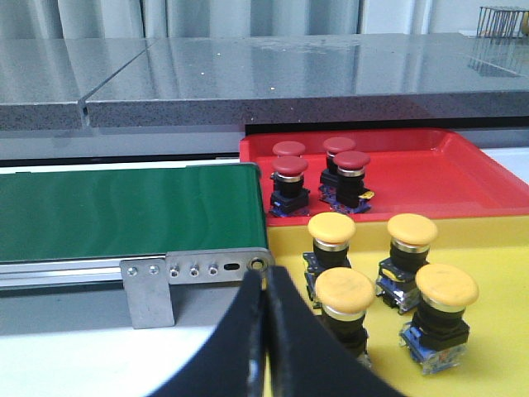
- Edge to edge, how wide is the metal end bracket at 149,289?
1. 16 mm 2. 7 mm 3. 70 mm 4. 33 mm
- 4
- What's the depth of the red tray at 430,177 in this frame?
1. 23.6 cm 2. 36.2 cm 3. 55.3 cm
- 3
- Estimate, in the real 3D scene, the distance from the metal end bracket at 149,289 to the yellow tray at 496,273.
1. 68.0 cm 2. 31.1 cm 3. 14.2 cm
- 2
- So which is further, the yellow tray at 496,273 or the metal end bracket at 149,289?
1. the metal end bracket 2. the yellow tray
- 2
